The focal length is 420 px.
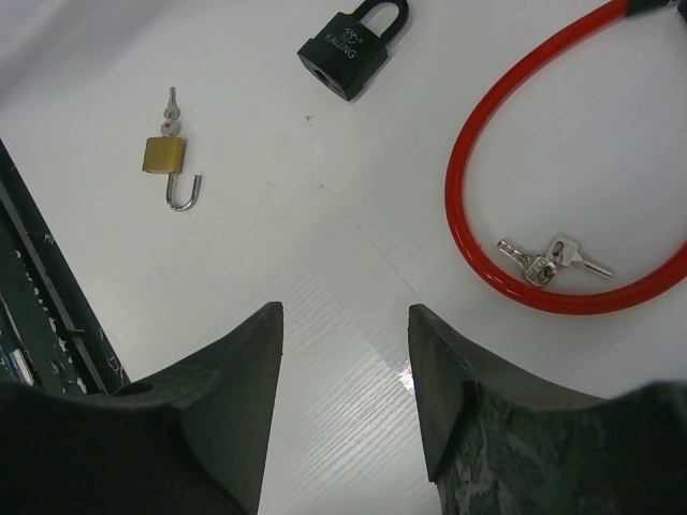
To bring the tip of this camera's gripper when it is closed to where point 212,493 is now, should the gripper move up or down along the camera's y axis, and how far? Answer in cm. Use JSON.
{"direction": "down", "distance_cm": 2.4}

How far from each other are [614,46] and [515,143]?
0.295 feet

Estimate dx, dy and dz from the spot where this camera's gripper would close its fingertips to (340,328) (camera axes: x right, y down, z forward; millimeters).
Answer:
(-4, 30, 162)

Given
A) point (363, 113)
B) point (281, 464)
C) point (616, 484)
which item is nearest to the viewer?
point (616, 484)

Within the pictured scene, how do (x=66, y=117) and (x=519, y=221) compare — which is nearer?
(x=519, y=221)

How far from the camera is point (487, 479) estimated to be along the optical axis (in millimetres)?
65

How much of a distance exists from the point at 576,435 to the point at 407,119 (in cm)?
30.2

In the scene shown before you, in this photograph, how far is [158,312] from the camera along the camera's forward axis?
363 mm

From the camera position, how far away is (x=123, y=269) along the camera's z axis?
15.04 inches

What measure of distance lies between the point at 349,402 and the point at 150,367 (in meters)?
0.179

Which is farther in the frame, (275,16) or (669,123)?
(275,16)

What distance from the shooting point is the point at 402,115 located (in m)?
0.320

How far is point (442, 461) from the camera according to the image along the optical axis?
0.316ft

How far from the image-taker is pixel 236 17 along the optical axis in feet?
1.257

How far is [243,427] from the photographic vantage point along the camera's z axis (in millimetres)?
94

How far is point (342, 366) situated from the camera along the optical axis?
12.06 inches

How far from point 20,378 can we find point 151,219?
204 mm

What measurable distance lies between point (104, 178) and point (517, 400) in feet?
1.450

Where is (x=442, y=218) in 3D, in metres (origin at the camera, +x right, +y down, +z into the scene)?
(0.068, -0.031, 0.300)

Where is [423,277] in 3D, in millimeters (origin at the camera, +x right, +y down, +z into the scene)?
(54, 11, 298)

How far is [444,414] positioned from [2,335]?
488mm

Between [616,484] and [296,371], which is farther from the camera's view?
[296,371]

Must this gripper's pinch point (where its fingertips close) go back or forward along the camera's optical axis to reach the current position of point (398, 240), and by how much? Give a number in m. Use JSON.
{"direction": "forward", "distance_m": 0.158}

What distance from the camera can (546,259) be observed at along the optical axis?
27.2 centimetres

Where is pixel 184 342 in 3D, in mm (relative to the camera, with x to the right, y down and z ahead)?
(-137, 67, 351)

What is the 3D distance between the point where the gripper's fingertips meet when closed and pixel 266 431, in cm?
4.7

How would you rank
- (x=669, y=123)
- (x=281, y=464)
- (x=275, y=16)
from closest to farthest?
(x=669, y=123)
(x=281, y=464)
(x=275, y=16)
